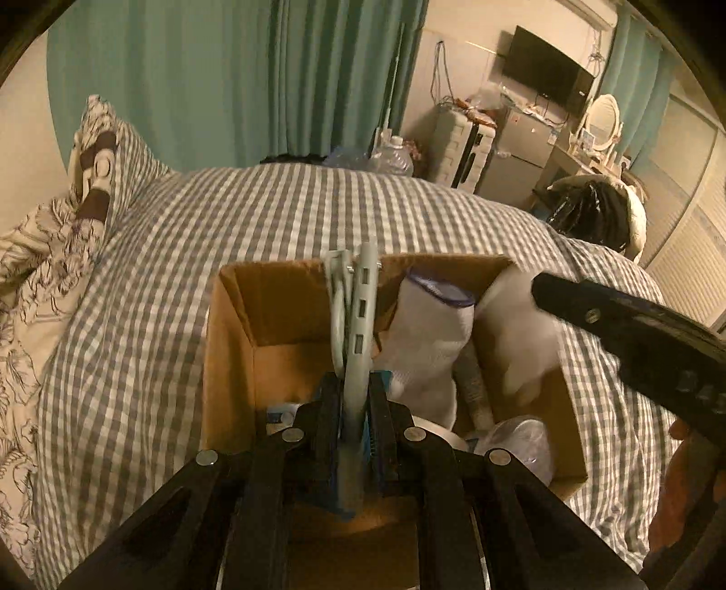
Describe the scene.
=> A black gripper reaches over an open cardboard box on a bed with a grey and white checked sheet. The box holds assorted items, including a white and grey sock-like item and clear plastic. Behind the bed are green curtains, a suitcase, a wall-mounted screen and a round white mirror.
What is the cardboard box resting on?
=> A checked bedsheet
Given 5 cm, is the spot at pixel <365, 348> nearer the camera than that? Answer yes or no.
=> no
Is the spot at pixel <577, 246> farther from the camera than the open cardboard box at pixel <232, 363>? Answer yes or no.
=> yes
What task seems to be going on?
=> Grippers seem to be putting items into a box or taking them out.
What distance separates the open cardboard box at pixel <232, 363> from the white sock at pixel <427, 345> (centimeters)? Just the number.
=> 11.1
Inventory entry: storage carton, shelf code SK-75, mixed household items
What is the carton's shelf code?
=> The carton's shelf code is SK-75.
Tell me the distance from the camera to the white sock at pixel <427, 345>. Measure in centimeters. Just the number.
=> 15.2
